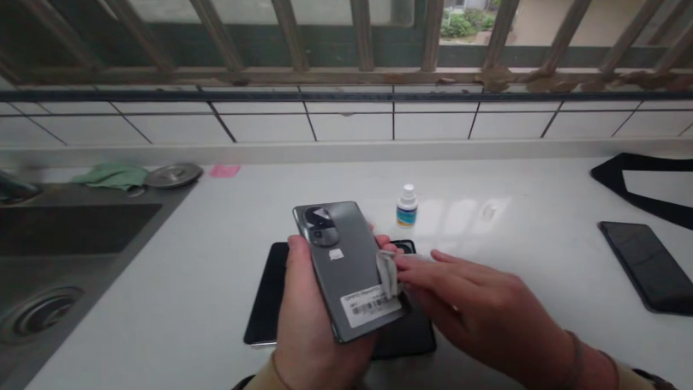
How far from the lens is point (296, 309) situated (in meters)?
0.238

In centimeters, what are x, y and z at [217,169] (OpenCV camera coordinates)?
(-23.9, -7.1, 59.0)

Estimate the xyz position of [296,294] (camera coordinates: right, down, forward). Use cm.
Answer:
(-3.6, 10.4, 24.5)

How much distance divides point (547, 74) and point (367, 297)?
495 millimetres

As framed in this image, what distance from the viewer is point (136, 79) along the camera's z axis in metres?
0.477

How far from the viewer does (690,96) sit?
35.1 cm

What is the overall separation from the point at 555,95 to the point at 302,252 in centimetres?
50.6

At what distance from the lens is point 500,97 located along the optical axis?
1.318 feet

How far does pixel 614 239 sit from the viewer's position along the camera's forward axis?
0.348 meters

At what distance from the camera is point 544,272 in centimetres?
34.5

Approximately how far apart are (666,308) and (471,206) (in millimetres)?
280

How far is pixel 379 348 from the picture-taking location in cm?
30.4

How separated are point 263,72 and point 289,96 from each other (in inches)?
2.22

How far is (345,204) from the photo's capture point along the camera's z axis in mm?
322

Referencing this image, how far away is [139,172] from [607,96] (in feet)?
2.749

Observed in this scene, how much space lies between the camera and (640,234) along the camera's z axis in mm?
342

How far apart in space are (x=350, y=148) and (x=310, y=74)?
182 mm

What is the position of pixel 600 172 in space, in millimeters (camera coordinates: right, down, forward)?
(482, -55, 431)
